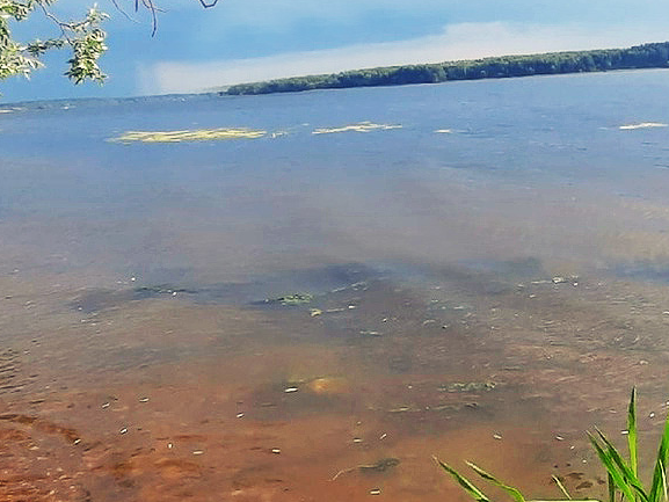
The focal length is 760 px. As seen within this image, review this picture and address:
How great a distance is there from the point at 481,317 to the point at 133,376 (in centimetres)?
358

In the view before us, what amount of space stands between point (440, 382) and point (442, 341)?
1120 millimetres

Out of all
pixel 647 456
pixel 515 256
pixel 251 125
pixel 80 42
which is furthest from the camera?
pixel 251 125

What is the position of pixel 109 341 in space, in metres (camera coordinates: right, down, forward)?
(-2.26, 0.92, 8.29)

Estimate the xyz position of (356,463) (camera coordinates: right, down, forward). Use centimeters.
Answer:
(16, 140, 508)

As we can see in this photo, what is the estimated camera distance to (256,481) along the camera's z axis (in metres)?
4.92

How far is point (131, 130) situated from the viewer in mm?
58821

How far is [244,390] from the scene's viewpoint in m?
6.61

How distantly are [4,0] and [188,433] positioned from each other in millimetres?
5336

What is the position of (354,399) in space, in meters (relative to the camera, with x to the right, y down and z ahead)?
(0.18, 1.20, 6.21)

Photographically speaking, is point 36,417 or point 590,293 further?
point 590,293

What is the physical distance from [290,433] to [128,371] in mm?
2229

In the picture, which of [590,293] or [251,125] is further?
[251,125]

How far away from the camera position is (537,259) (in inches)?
421

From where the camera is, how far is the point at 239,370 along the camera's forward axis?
709 cm

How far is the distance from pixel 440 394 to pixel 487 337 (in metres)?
1.55

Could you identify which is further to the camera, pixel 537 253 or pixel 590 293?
pixel 537 253

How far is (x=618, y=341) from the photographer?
23.1 feet

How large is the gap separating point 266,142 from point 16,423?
107 ft

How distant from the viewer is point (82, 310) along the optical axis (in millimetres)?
9710

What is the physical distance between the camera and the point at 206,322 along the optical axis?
28.9 ft

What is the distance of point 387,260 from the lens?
11400mm

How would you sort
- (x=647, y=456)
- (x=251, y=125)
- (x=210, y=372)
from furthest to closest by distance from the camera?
(x=251, y=125)
(x=210, y=372)
(x=647, y=456)
